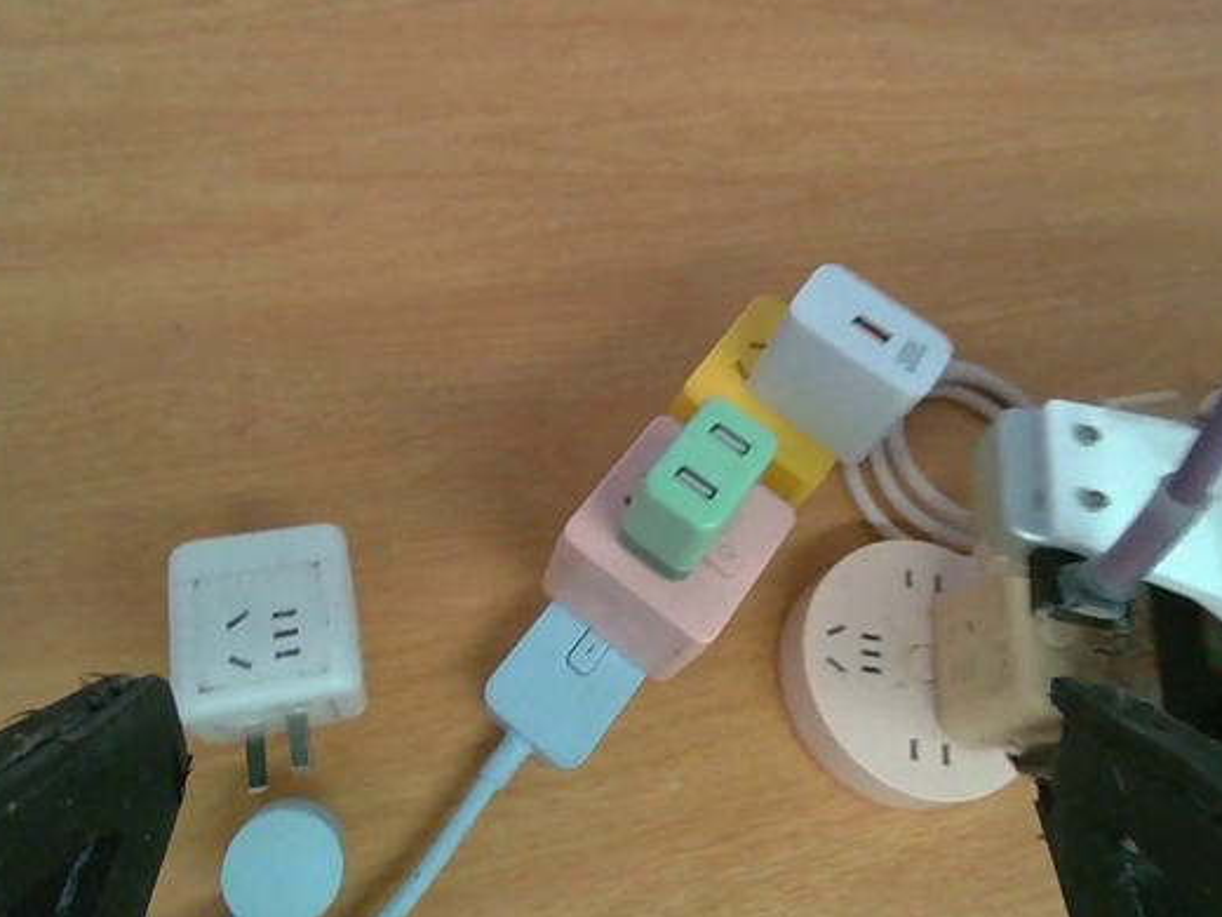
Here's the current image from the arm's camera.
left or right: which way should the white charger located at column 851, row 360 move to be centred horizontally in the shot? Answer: left
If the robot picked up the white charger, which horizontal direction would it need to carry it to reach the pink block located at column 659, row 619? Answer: left
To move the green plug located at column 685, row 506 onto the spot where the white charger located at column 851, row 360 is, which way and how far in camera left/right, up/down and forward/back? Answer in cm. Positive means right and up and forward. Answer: +5.4, +4.2, +2.9
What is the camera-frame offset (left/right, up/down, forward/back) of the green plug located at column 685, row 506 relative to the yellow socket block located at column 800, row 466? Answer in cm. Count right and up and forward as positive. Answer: -4.6, -0.7, -6.4
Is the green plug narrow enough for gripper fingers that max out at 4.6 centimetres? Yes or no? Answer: yes
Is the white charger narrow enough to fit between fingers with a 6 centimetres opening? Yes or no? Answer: yes
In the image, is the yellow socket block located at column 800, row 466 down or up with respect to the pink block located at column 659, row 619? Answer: up
